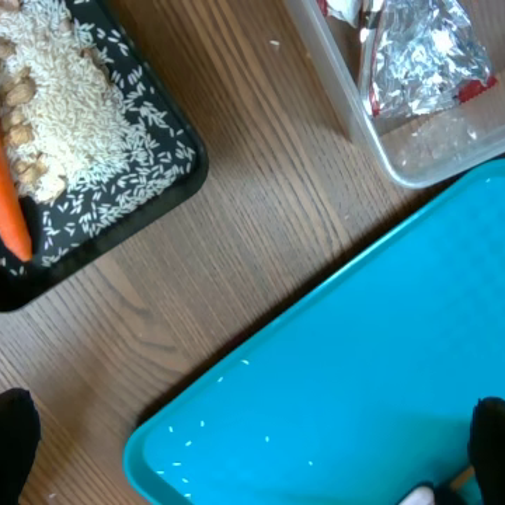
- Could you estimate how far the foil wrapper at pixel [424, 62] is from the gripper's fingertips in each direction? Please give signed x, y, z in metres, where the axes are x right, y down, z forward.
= (0.106, -0.153, 0.187)
